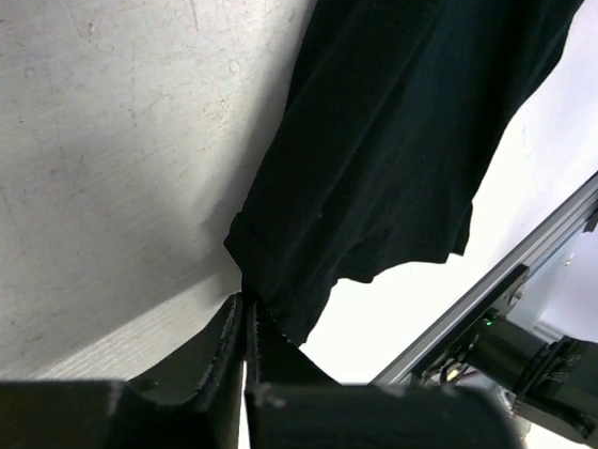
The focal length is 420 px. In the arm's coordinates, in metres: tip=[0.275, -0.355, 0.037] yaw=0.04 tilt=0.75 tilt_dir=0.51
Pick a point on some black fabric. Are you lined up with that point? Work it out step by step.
Black fabric: pixel (410, 82)
Where the gripper would land if it went straight down: (215, 275)
Gap right in the image ≈ 0.084 m
Gap up in the image ≈ 0.063 m
Image right, in the arm's axes = (cos(yaw), sin(yaw)) = (cos(0.04), sin(0.04)) = (0.999, 0.040)
Image up, in the arm's axes = (-sin(yaw), cos(yaw)) = (-0.040, 0.999)
Move = gap right × image right + gap up × image up = 0.084 × (0.999, 0.040) + 0.063 × (-0.040, 0.999) = (0.081, 0.066) m
New position = tip + move = (0.275, -0.355) + (0.081, 0.066) = (0.356, -0.289) m
Length of the move = √(0.081² + 0.066²) = 0.104 m
Lined up (within 0.02 m)? 0.104 ≥ 0.02, so no
